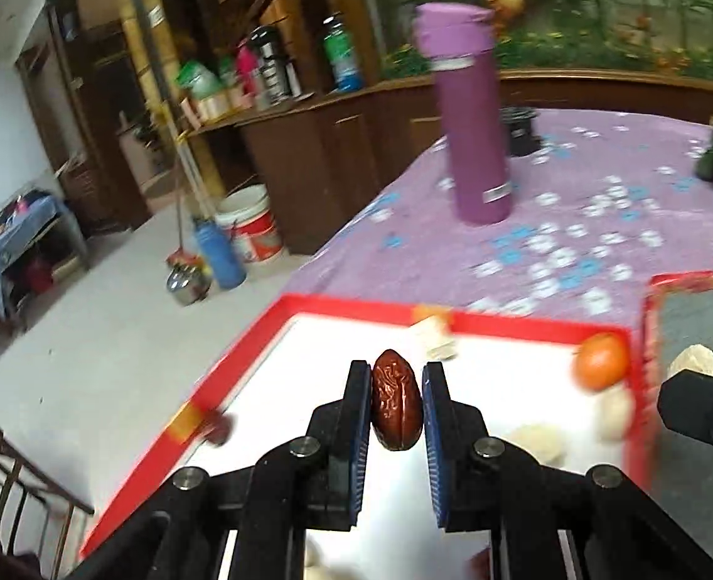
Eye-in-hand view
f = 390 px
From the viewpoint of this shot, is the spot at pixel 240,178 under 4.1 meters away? Yes
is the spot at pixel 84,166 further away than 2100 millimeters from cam Yes
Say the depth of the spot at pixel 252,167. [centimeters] It's roughly 218.2 centimeters from the lens.
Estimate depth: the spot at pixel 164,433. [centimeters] 22.0 centimeters from the camera.
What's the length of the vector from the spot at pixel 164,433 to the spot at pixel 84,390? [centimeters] Around 189.1 centimeters, point to point.
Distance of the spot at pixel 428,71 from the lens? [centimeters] The camera is 126.7 centimeters from the spot at pixel 428,71.
